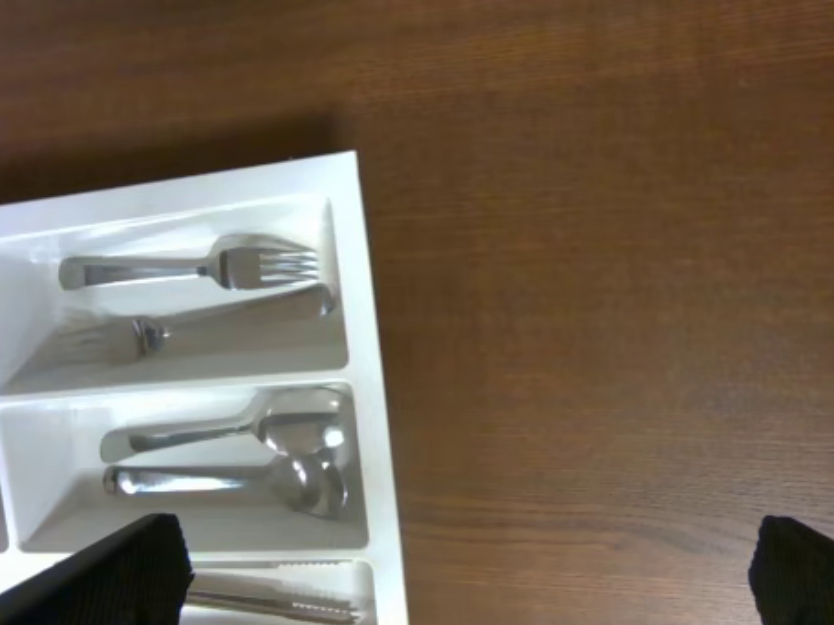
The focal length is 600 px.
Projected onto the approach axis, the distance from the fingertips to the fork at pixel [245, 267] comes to 28.9 centimetres.
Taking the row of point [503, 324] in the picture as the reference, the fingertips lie below it.
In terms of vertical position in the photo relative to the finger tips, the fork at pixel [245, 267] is further up.
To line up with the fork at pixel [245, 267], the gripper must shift left.
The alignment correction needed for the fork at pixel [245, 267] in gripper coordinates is 14.1 centimetres to the left and 5.2 centimetres down.
